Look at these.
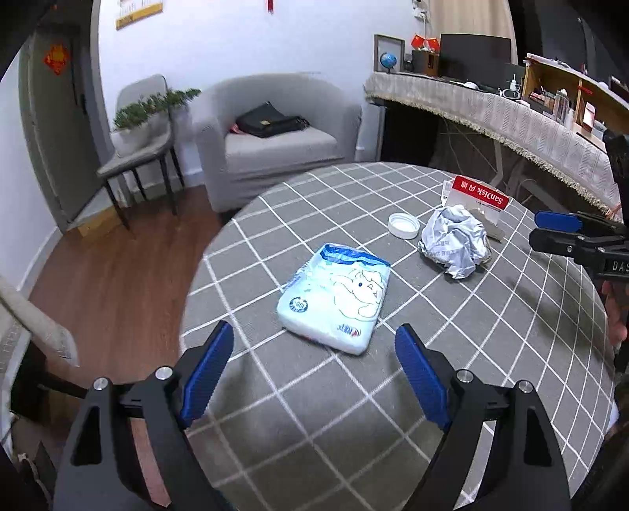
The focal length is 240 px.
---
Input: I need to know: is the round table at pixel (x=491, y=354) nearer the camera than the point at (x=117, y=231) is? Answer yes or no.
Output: Yes.
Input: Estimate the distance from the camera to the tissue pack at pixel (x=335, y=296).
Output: 14.2 cm.
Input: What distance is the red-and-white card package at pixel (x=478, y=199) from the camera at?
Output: 22.4 cm.
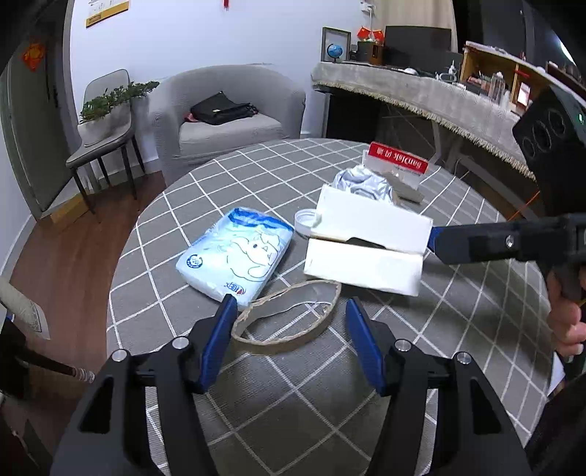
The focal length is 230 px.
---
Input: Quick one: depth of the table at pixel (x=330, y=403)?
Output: 9.5 cm.
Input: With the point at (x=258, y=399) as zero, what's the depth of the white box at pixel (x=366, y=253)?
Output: 3.4 cm.
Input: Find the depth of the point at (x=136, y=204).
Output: 106.6 cm.
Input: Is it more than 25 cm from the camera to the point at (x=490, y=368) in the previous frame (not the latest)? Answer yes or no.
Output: No.
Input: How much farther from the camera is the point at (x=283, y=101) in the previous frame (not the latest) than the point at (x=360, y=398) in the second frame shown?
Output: 103.8 cm.
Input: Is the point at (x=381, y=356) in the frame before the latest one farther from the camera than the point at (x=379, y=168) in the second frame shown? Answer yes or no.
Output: No.
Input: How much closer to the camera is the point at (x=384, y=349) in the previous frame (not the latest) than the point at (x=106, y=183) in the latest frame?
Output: 105.3 cm.
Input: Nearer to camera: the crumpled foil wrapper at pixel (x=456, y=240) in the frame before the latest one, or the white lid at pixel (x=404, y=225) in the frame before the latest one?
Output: The crumpled foil wrapper.
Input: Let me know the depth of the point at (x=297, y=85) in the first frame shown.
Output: 108.2 cm.
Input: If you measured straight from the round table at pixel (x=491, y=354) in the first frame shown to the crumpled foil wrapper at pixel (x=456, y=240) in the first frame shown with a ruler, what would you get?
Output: 9.1 cm.
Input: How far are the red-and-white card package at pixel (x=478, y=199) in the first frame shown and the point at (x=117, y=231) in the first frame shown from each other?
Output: 164.2 cm.
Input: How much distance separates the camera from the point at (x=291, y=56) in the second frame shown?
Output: 116.1 cm.
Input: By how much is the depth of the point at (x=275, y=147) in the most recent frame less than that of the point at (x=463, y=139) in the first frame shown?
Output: 84.5 cm.
